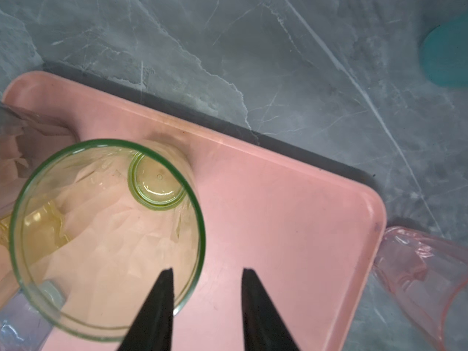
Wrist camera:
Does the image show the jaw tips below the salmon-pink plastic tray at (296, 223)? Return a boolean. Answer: true
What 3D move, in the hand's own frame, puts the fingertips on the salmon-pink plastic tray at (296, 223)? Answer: right 3.7 in; down 3.6 in; forward 5.1 in
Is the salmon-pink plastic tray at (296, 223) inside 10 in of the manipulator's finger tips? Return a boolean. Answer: true
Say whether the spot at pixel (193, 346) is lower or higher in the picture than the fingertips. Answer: lower
